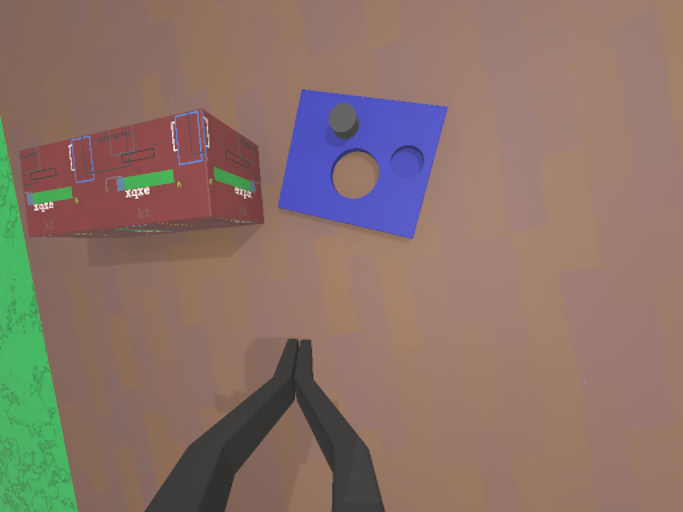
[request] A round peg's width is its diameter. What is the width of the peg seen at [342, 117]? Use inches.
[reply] approximately 1 inch
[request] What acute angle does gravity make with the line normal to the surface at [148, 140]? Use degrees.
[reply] approximately 0 deg
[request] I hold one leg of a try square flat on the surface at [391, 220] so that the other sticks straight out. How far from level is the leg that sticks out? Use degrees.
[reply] approximately 90 deg
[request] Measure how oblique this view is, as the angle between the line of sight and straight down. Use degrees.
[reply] approximately 14 deg
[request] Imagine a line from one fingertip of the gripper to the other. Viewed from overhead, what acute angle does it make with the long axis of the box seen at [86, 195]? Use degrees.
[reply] approximately 5 deg
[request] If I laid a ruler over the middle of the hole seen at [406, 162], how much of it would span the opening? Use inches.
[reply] approximately 1 inch
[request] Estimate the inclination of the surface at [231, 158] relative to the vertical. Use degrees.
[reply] approximately 0 deg
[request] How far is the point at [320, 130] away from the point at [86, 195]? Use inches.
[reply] approximately 8 inches
